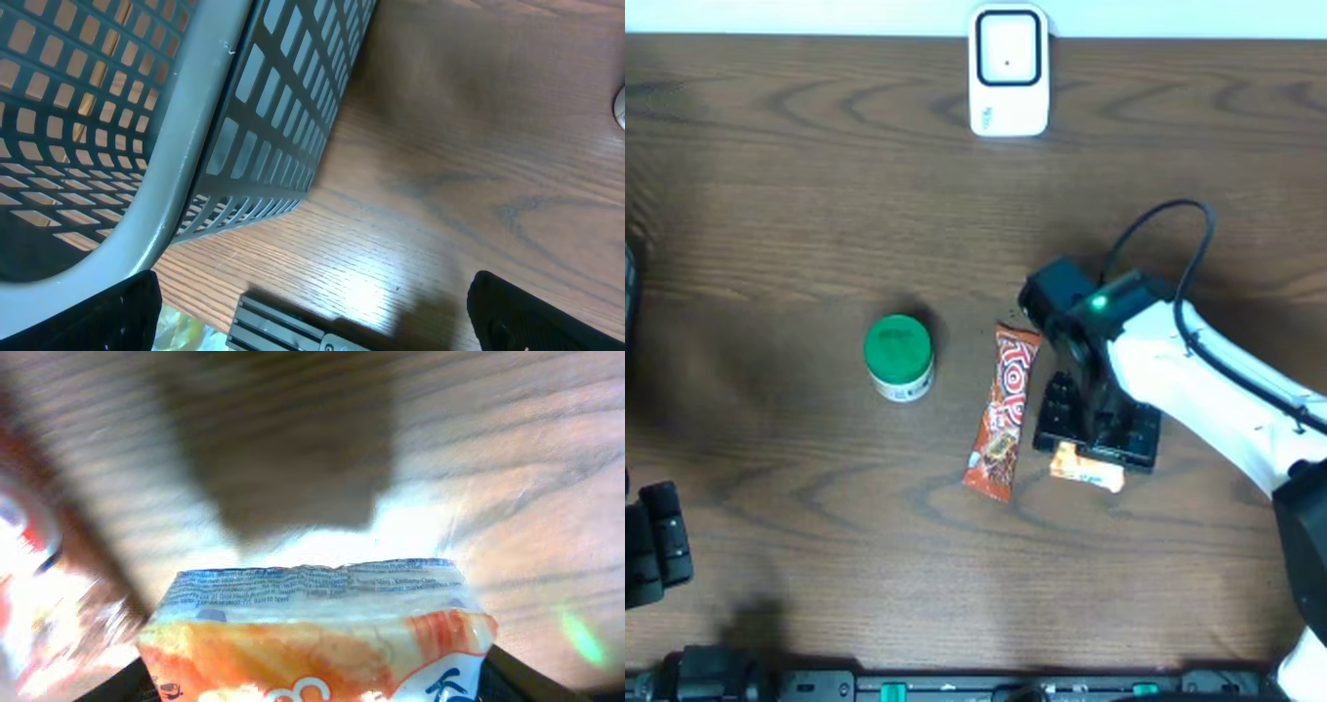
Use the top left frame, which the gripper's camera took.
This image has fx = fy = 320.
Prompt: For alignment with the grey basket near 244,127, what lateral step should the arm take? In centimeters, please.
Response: It comes to 3.3 cm left.

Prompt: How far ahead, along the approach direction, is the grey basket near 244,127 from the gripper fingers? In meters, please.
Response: 0.078 m.

